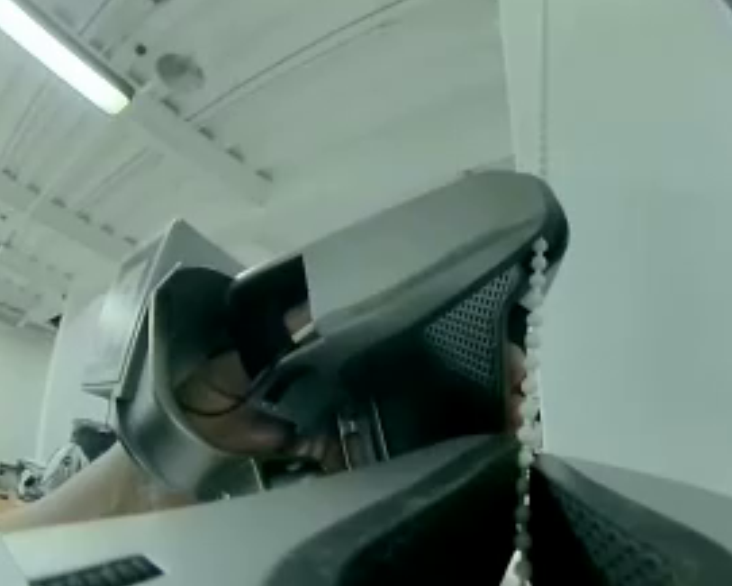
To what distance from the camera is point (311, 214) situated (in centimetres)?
239.5

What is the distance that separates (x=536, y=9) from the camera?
0.370 metres

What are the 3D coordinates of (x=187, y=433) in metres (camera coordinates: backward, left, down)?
(-0.131, 0.057, 0.043)

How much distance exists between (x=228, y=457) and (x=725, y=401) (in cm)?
24.3

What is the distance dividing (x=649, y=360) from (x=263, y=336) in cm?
21.1

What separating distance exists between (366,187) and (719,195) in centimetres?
201.3

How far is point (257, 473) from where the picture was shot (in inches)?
5.34

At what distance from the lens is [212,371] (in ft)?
0.490

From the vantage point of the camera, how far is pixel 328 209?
7.518 ft

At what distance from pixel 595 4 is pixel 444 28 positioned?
135.2 centimetres

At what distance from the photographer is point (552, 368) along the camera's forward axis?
244 millimetres

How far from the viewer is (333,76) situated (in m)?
1.767

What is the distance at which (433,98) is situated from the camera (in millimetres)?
1798

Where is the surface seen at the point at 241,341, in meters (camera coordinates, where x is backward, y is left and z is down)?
(-0.148, 0.043, 0.017)

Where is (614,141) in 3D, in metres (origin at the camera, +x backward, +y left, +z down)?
(-0.261, -0.187, -0.119)

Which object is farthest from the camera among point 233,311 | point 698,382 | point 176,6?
point 176,6

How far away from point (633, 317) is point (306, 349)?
0.666 ft

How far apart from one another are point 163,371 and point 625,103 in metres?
0.351

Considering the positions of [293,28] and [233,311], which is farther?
[293,28]

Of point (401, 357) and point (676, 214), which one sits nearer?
point (401, 357)

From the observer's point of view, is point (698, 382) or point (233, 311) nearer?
point (233, 311)

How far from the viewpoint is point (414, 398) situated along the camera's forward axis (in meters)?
0.139

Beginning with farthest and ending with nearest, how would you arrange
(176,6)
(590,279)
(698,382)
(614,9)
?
1. (176,6)
2. (614,9)
3. (590,279)
4. (698,382)
